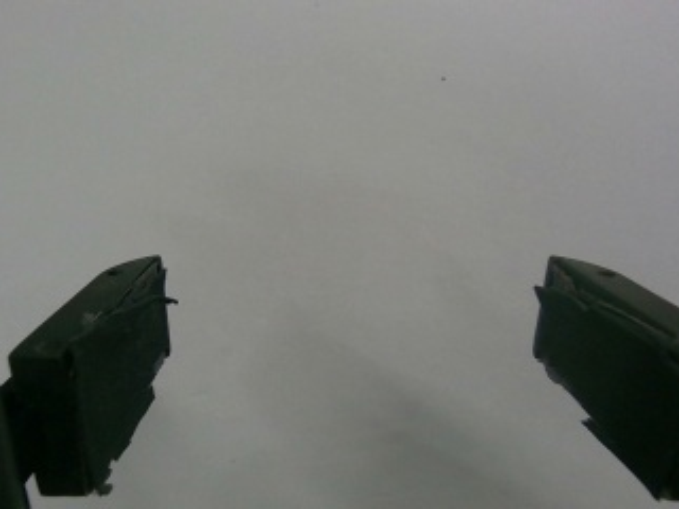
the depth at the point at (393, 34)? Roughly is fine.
0.23m

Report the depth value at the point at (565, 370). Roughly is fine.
0.09m

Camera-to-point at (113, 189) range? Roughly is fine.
0.16m

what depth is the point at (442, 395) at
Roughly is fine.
0.13m

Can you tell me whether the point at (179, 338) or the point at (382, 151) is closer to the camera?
the point at (179, 338)

